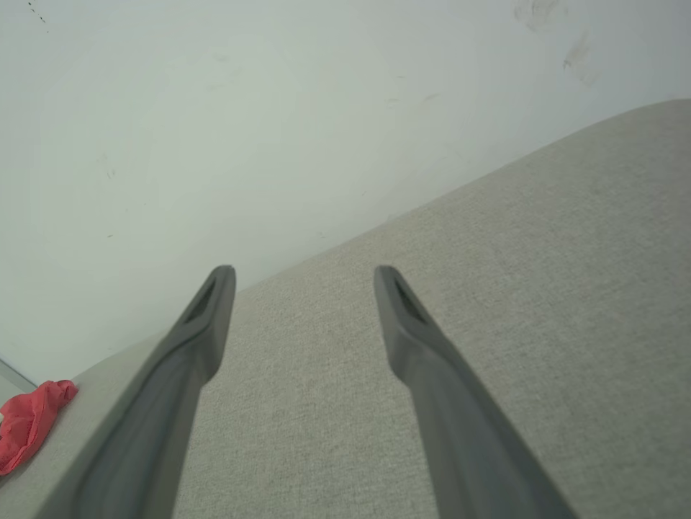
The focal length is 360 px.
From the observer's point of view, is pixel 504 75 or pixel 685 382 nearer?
pixel 685 382

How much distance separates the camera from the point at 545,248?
0.947 feet

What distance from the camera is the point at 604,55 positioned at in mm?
543

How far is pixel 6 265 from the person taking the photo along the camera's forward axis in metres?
0.705

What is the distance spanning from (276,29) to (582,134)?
0.430 metres

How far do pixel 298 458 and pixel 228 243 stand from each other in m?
0.518

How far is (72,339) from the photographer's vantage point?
0.822 meters

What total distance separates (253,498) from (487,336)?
19.3 centimetres

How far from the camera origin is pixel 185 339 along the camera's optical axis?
7.6 centimetres

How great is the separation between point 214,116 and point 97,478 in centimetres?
61.0

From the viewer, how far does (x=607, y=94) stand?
1.870 ft

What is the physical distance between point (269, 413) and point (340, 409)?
0.217 ft

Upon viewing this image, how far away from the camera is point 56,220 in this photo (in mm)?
651

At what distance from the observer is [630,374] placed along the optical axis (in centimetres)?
19.6

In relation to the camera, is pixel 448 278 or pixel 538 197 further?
pixel 538 197

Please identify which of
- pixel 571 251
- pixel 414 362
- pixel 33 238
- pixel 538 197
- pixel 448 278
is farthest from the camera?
pixel 33 238

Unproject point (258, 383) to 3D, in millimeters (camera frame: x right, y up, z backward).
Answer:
(-80, -114, -316)

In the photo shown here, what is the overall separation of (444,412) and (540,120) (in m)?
0.644

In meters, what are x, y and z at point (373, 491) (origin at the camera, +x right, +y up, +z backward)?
(0.016, -0.134, -0.204)

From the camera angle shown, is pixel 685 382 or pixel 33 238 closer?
pixel 685 382

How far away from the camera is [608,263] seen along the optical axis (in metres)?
0.254

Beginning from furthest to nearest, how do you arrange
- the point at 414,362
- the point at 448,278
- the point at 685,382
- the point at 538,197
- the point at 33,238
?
the point at 33,238, the point at 538,197, the point at 448,278, the point at 685,382, the point at 414,362

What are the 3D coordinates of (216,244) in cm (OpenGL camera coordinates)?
(-26.1, 3.2, -68.6)
